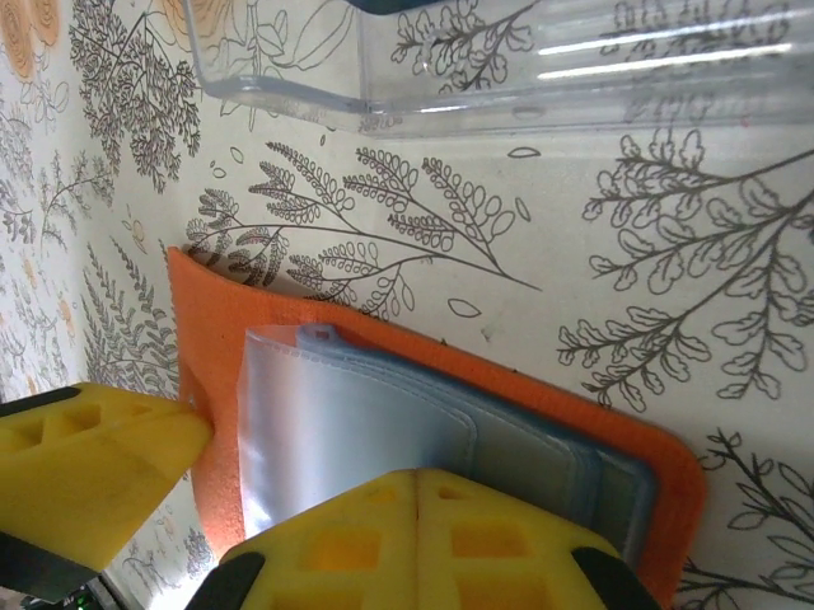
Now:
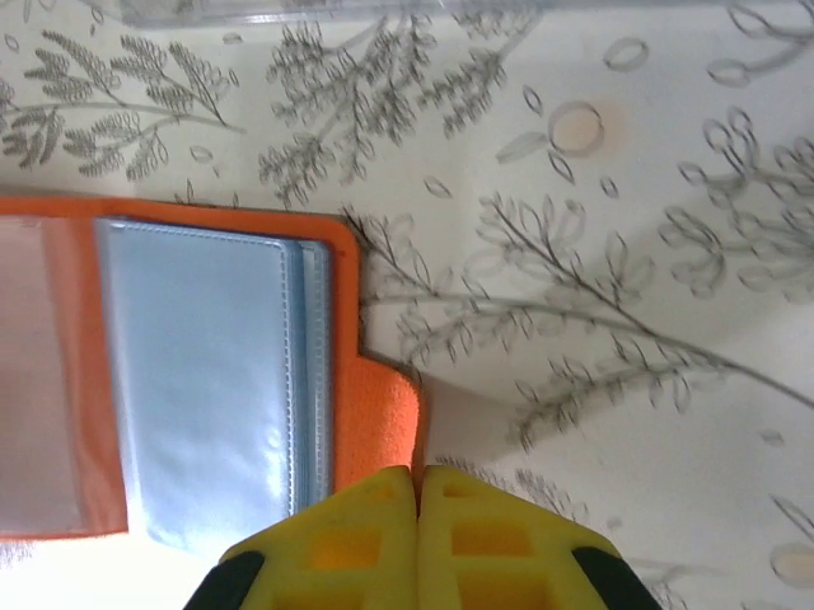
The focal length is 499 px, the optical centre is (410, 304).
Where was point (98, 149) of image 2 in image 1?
[326, 280]
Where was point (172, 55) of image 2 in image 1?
[427, 174]
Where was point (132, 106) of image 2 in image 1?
[370, 235]
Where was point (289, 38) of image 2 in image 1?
[633, 156]
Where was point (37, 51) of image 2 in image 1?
[262, 164]
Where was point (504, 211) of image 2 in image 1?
out of view
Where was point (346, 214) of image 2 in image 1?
[725, 445]
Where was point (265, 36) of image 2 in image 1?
[585, 150]
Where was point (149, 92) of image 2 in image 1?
[392, 219]
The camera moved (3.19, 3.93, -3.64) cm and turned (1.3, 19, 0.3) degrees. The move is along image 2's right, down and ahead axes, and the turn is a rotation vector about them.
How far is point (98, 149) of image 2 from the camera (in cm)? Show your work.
In image 1: (326, 280)
Lens distortion: small
Corrected for the turn = (326, 280) rotated by (-1.3, -19, -0.3) degrees = (138, 290)
Shift in y = 290 - 149 = 141 px
Pixels from centre = 290 - 304 = -14 px
Depth = (focal length · move down - pixels from centre · move ahead) / shift = (499 · 3.93 - (-14) · (-3.64)) / 141 = (1961.07 - 50.96) / 141 = 1910.11 / 141 = 13.5 cm
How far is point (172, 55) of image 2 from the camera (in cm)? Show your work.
In image 1: (427, 174)
Lens distortion: small
Corrected for the turn = (427, 174) rotated by (-1.3, -19, -0.3) degrees = (257, 181)
Shift in y = 181 - 55 = 126 px
Pixels from centre = 181 - 304 = -123 px
Depth = (focal length · move down - pixels from centre · move ahead) / shift = (499 · 3.93 - (-123) · (-3.64)) / 126 = (1961.07 - 447.72) / 126 = 1513.35 / 126 = 12.0 cm
